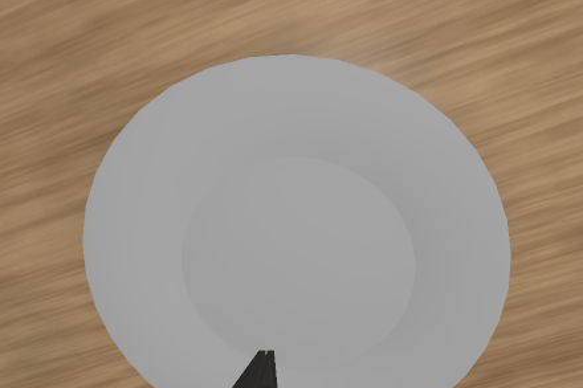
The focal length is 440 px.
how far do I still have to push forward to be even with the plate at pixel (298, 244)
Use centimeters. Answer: About 10.6 cm
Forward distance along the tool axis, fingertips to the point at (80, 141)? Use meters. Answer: About 0.113 m
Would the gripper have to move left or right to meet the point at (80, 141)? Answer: Left
